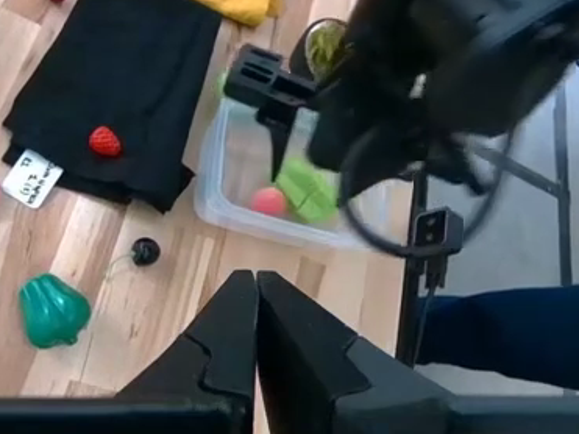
When you look at this photo, can you tell me which of the two, the spot at (78, 423) or the spot at (442, 32), is positioned farther away from the camera that took it? Answer in a sentence.

Comparing the spot at (442, 32) and the spot at (78, 423), the more distant object is the spot at (442, 32).

The spot at (100, 372) or the spot at (258, 249): which one is nearer the camera? Answer in a sentence.

Looking at the spot at (100, 372) and the spot at (258, 249), what sits nearer the lens is the spot at (100, 372).

Say the depth of the spot at (314, 211). Answer in a sentence.

The estimated depth of the spot at (314, 211) from the camera is 52 centimetres.

